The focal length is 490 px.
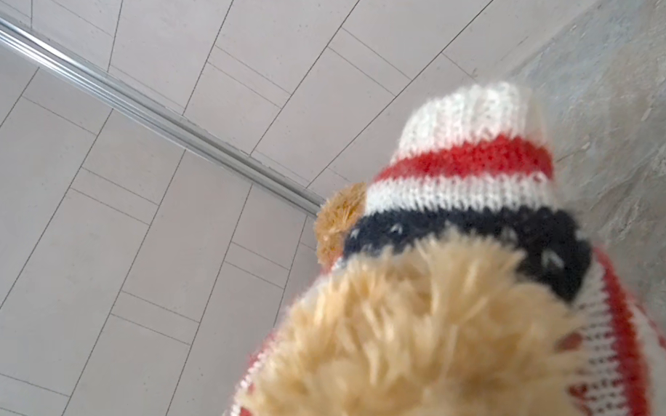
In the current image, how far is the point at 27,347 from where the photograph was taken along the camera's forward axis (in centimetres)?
67.9

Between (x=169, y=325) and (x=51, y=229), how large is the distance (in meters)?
0.221

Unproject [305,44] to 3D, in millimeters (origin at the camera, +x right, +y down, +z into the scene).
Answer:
(-38, -208, 705)

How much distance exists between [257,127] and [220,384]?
40.4 centimetres

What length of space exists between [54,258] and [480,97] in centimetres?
77.4

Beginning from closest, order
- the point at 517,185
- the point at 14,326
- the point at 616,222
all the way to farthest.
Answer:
the point at 517,185 → the point at 616,222 → the point at 14,326

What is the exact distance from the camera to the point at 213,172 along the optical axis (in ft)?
2.977

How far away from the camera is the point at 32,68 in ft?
2.728

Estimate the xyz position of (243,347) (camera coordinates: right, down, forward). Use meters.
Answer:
(-0.149, 0.223, 0.812)

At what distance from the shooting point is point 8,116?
2.580ft

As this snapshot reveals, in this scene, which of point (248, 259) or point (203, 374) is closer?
point (203, 374)

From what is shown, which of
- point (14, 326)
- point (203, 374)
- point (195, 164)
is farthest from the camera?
point (195, 164)

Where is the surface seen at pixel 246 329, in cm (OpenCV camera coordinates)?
(-14.6, 19.7, 82.5)

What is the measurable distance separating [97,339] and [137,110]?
14.37 inches

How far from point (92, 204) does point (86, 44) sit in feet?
0.790

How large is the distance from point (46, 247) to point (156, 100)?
0.290 meters

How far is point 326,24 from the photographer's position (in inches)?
26.34

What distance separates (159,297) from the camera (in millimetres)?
783

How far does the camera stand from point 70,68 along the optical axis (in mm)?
839

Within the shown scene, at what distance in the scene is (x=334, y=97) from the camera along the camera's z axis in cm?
76.1

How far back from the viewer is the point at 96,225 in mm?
784

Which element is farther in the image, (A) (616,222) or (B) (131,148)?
(B) (131,148)

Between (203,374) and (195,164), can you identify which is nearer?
(203,374)
